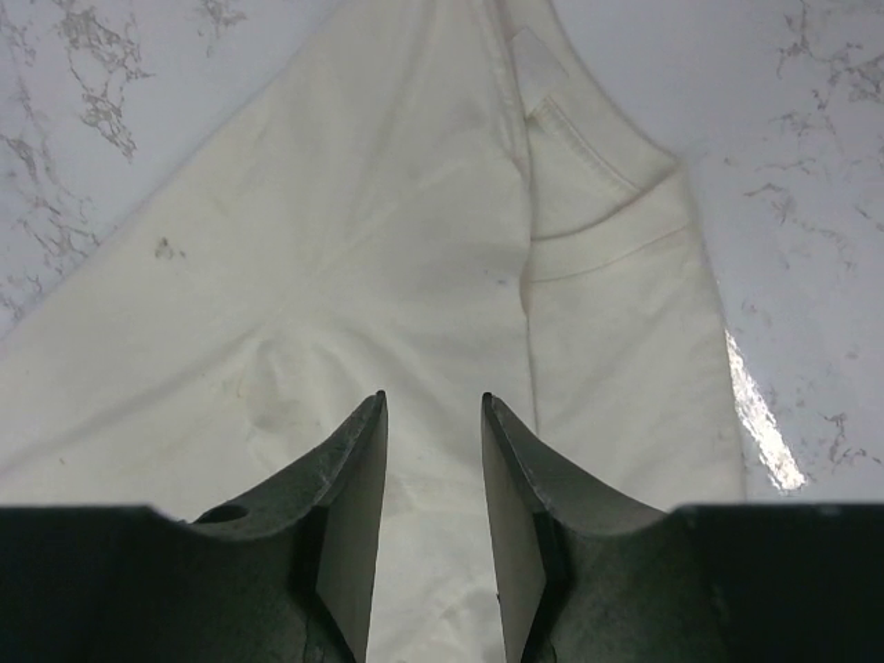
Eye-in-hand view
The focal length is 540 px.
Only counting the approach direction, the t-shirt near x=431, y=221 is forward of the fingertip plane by 150 mm.
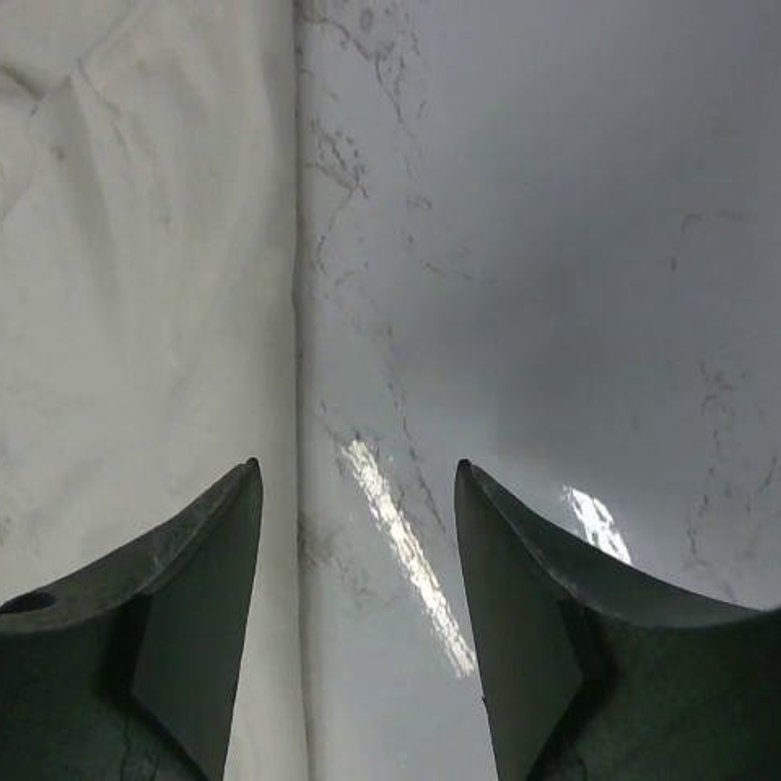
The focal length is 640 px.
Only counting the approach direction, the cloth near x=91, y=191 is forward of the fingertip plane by 118 mm.
